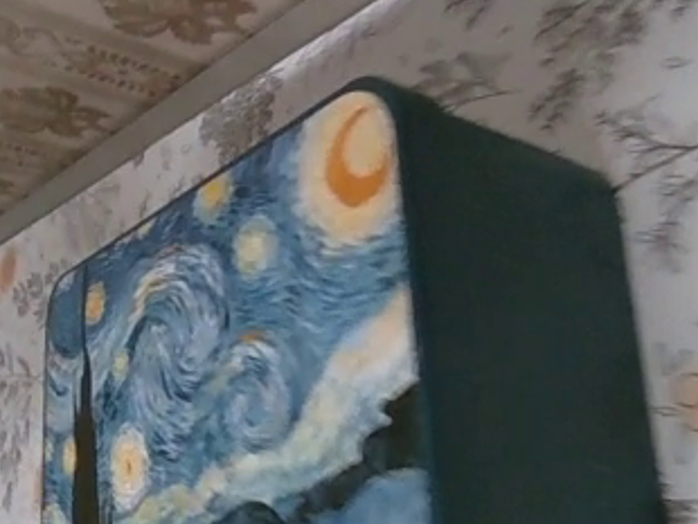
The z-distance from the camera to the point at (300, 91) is 332 millimeters.
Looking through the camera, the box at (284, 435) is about 182 millimeters away.
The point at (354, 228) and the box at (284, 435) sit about 46 millimeters from each other.
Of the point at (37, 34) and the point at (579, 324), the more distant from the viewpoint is the point at (37, 34).
